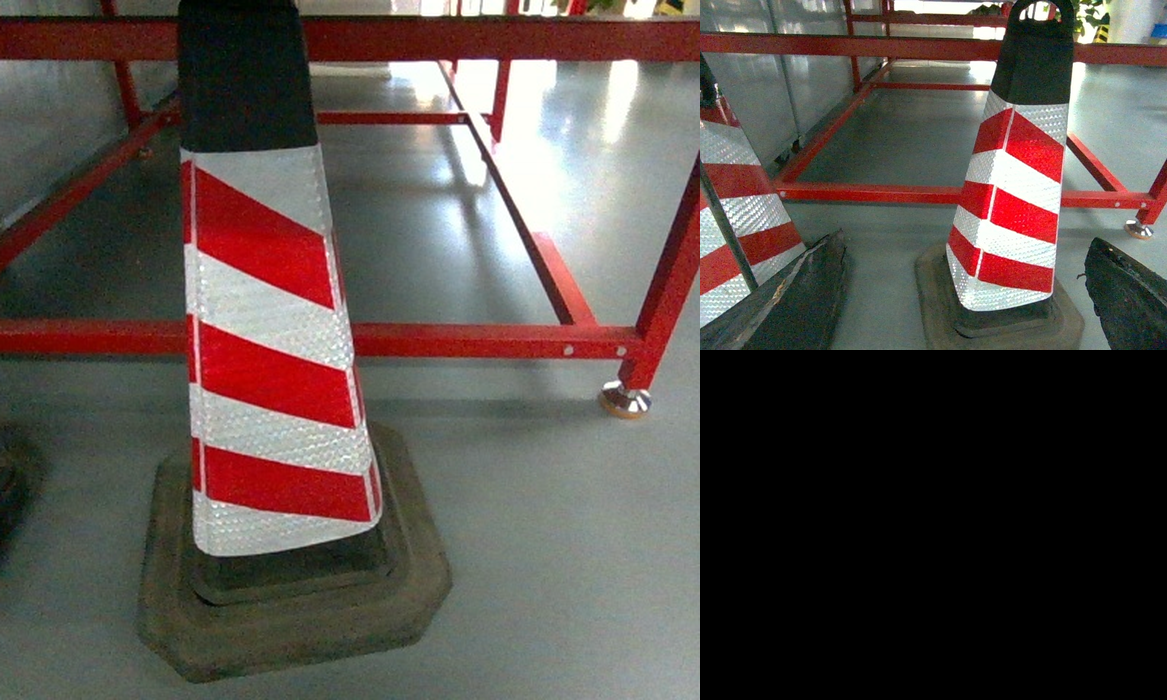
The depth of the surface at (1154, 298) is 7 centimeters.
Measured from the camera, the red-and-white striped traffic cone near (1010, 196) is 50 centimeters away.
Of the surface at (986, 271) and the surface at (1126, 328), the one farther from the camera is the surface at (986, 271).
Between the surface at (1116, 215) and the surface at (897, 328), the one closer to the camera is the surface at (897, 328).
